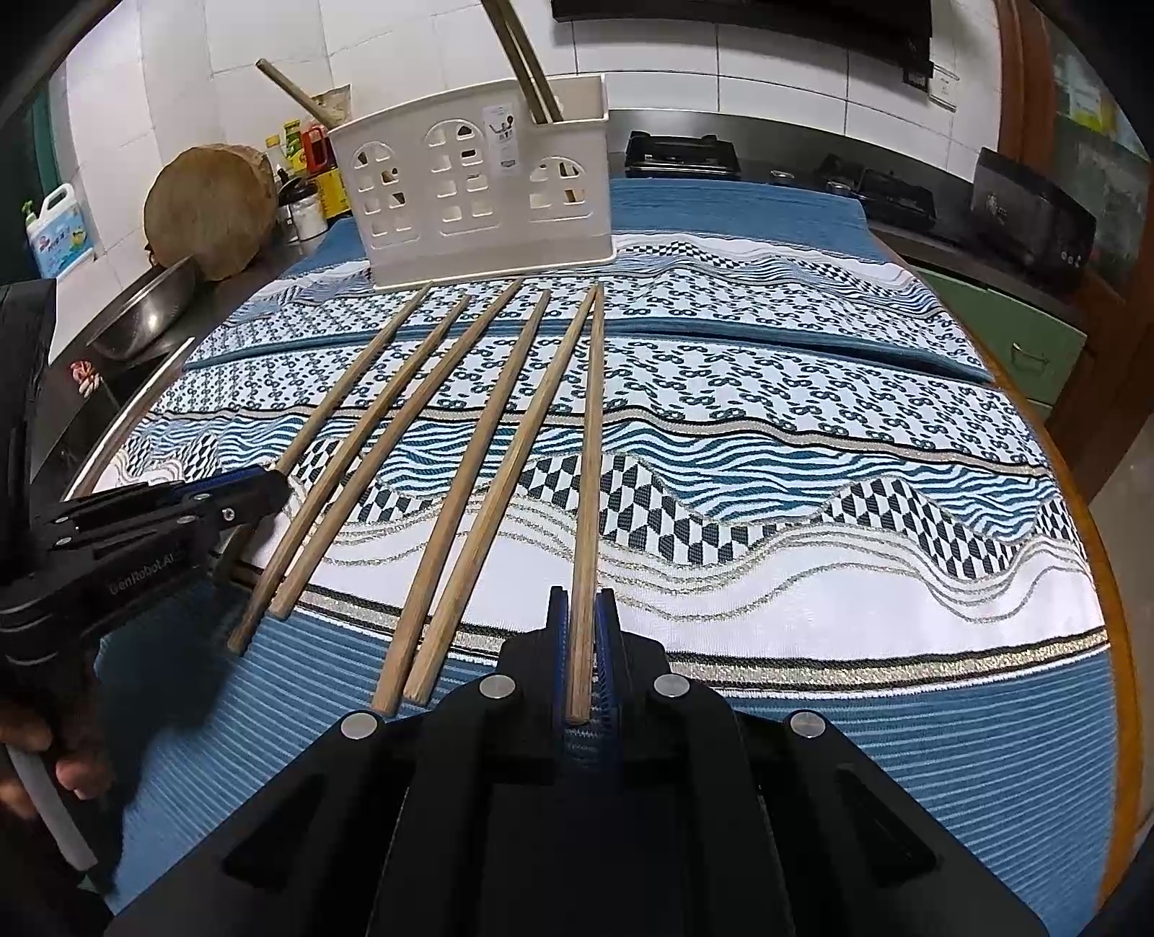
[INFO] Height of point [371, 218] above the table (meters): 0.061
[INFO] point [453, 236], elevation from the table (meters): 0.034
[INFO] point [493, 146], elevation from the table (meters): 0.095
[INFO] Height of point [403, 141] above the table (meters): 0.114
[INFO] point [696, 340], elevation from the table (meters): 0.000
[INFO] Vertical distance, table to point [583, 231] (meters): 0.024
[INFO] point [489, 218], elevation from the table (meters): 0.043
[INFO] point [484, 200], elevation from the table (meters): 0.057
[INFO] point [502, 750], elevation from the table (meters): 0.047
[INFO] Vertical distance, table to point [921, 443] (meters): 0.000
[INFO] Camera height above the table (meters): 0.126
